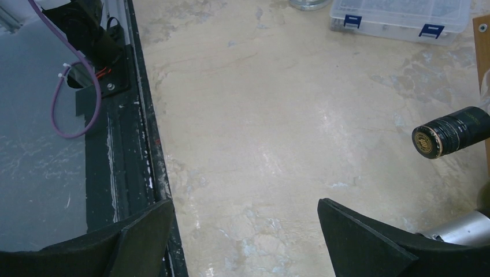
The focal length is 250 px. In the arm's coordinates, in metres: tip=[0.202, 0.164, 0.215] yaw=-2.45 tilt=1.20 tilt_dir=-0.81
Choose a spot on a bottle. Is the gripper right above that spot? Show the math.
Bottle: at (458, 130)
Going straight down, the gripper lands at: (275, 237)
Error right in the image ≈ 0.157 m
Error up in the image ≈ 0.057 m
Image right, in the arm's axes = (cos(yaw), sin(yaw)) = (cos(-2.45), sin(-2.45)) = (-0.770, -0.638)
Image up, in the arm's axes = (-sin(yaw), cos(yaw)) = (0.638, -0.770)
Move = error right × image right + error up × image up = 0.157 × (-0.770, -0.638) + 0.057 × (0.638, -0.770) = (-0.085, -0.144) m
New position = tip + move = (0.202, 0.164) + (-0.085, -0.144) = (0.117, 0.020) m
Distance to move = √((-0.085)² + (-0.144)²) = 0.167 m
Lined up (within 0.02 m)? 0.167 ≥ 0.02, so no
